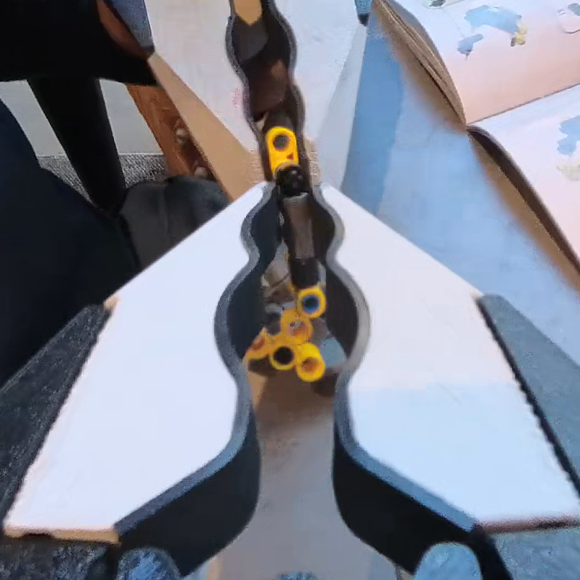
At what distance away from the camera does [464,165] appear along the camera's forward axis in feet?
0.732

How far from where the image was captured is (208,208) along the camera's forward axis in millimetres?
391

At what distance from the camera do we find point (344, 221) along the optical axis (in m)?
0.117

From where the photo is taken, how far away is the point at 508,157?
205mm

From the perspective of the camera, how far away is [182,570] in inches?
3.00

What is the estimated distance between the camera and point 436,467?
0.071 m

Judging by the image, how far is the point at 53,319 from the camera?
0.280 metres

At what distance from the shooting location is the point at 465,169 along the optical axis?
22.2 cm

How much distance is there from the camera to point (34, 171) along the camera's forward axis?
12.23 inches
